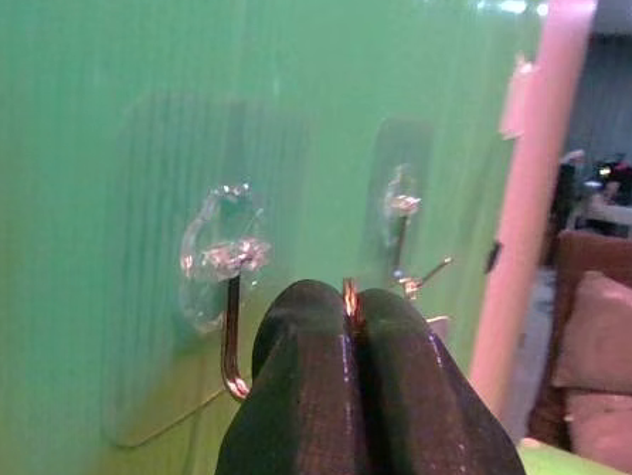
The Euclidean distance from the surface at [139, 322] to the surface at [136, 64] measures 4.3 centimetres.
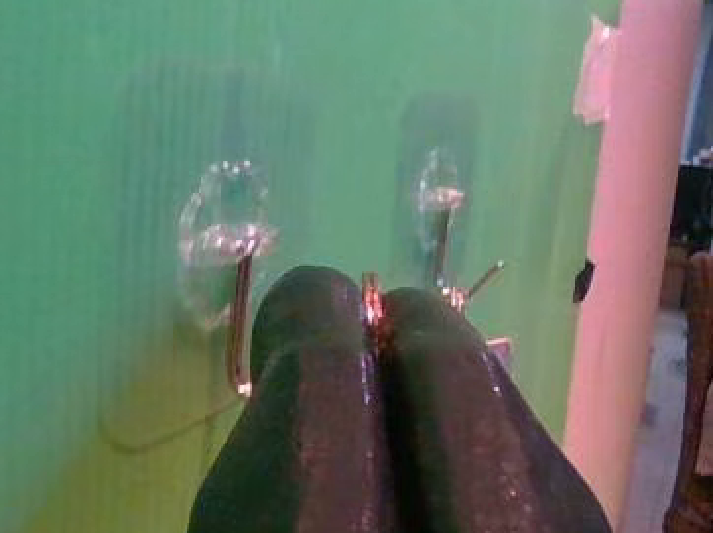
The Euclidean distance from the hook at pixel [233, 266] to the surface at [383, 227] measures 6.0 centimetres.
